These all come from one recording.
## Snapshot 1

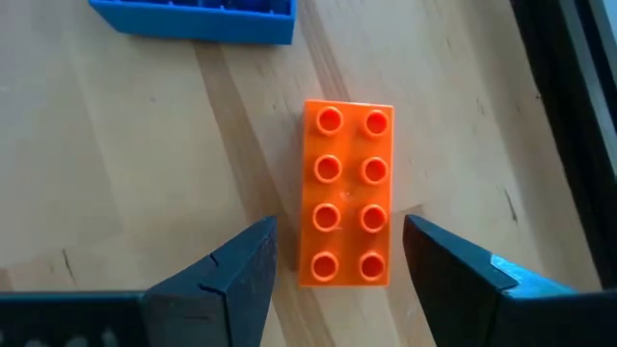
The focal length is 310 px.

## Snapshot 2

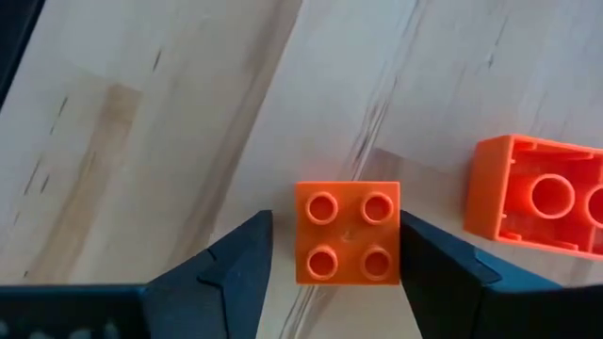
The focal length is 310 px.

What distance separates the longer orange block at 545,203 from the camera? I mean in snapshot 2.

9.1 cm

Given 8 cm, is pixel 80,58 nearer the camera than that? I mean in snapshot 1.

No

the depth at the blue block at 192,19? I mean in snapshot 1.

10.6 cm

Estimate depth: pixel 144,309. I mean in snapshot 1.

3.5 cm

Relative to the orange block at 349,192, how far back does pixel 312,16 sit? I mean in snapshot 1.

2.5 cm

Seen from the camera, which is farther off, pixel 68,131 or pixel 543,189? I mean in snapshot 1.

Pixel 543,189

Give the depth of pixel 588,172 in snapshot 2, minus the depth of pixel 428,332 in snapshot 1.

-4.2 cm

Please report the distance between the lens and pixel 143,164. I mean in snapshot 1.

11.9 cm

